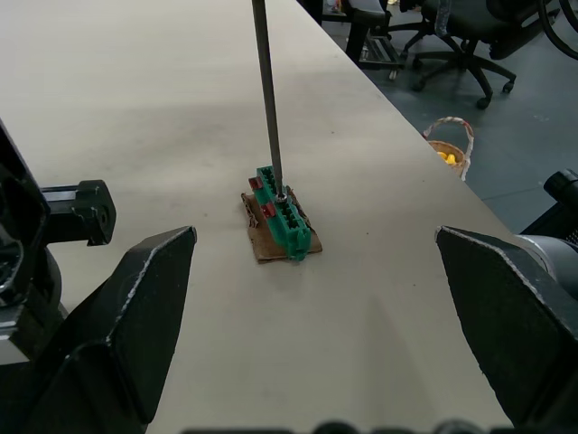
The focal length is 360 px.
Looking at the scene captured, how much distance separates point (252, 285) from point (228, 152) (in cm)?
9.2

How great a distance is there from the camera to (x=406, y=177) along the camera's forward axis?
0.637 feet

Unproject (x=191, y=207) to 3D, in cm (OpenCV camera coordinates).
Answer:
(-4.7, -0.4, 17.4)

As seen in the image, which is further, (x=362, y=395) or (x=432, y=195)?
(x=432, y=195)

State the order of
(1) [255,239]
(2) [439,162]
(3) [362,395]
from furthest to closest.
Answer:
(2) [439,162]
(1) [255,239]
(3) [362,395]

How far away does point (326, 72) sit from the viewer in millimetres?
288

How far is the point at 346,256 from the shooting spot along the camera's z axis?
153mm

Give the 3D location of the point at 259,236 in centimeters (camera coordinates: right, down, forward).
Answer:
(-1.2, 0.9, 15.3)

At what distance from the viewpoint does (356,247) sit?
0.516 ft

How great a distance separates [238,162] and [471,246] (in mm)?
140

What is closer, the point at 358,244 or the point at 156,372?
the point at 156,372

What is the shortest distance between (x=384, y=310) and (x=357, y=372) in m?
0.03

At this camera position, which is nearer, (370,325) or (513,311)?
(513,311)

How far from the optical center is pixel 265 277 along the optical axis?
14.4cm

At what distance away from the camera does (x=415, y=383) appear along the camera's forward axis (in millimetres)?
117

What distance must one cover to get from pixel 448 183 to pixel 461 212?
2.3 centimetres

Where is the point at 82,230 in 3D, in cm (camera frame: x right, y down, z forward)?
(-5.1, 0.4, 8.8)

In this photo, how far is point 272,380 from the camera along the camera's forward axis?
0.381 feet

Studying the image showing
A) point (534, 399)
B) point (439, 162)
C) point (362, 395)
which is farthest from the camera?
point (439, 162)

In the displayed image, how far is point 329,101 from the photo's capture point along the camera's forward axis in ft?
0.83

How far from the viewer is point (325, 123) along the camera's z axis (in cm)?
23.1

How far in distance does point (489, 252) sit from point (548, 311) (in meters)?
0.02

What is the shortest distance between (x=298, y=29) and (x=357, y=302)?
31.6 cm
